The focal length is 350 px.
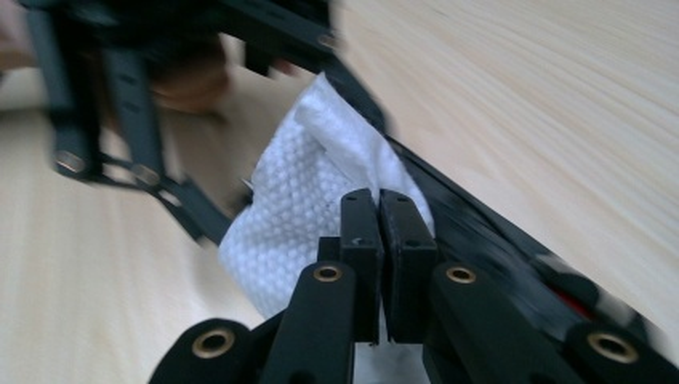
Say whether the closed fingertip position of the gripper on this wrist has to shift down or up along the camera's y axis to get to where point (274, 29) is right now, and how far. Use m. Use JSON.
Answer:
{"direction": "up", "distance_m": 0.069}

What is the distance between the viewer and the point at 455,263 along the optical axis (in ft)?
0.234

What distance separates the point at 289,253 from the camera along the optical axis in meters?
0.100

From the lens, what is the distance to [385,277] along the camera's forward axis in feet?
0.265

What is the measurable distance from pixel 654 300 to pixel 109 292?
222mm

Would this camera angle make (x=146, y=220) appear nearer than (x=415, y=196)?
No

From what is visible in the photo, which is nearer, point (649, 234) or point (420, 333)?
point (420, 333)

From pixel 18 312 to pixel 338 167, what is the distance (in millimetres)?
160

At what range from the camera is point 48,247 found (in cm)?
17.3

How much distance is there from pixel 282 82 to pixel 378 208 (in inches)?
6.82

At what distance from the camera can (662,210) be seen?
0.500ft

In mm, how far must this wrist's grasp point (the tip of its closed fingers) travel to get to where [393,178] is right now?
16

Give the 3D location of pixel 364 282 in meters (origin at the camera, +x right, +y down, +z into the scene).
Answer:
(0.005, 0.019, 0.073)

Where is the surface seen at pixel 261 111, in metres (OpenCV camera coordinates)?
(-0.050, -0.052, 0.225)

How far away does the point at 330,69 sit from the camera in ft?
0.465

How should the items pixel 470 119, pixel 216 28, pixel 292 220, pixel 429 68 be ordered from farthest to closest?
1. pixel 429 68
2. pixel 470 119
3. pixel 216 28
4. pixel 292 220

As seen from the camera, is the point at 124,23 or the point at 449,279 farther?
the point at 124,23

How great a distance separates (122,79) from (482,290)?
0.128 metres

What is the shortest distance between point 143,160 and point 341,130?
6.8cm

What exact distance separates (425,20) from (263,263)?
0.255m

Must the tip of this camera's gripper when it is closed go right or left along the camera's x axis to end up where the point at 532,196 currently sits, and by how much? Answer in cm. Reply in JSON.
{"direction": "right", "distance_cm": 8.3}

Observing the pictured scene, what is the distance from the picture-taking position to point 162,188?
118 millimetres

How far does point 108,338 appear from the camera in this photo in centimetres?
14.1

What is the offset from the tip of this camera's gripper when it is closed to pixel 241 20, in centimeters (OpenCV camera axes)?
(-4.7, -7.3, 2.1)

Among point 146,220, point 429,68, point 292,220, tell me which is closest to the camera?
point 292,220

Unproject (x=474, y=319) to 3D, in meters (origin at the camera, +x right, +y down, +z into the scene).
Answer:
(0.022, 0.020, 0.055)

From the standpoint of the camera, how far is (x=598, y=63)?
0.727 feet
